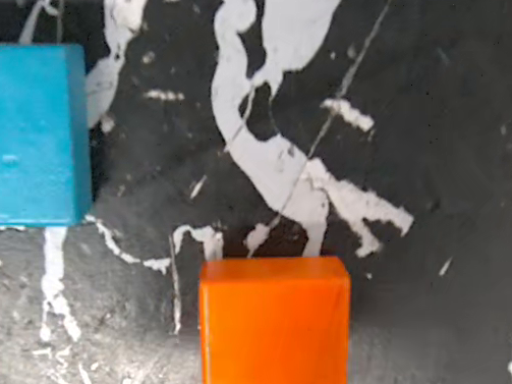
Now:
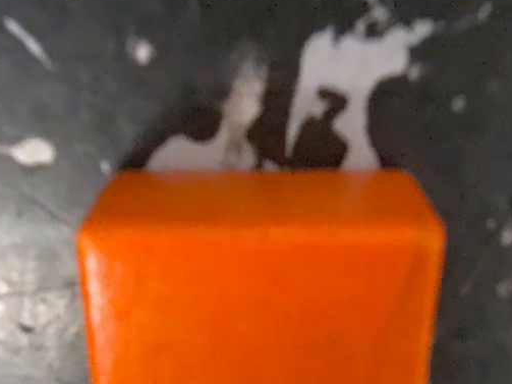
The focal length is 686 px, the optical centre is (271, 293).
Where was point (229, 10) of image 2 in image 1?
out of view
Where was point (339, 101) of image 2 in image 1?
out of view
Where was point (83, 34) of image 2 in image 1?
out of view
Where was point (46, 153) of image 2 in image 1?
out of view
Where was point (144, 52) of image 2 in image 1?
out of view
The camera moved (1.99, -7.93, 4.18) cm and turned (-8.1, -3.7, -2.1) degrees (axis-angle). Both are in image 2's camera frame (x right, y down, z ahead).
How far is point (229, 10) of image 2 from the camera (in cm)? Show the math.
Match in image 1: out of view, so can't triangulate
Estimated depth ≈ 5.7 cm
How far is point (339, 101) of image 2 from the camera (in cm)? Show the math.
Match in image 1: out of view, so can't triangulate
Estimated depth ≈ 6.0 cm
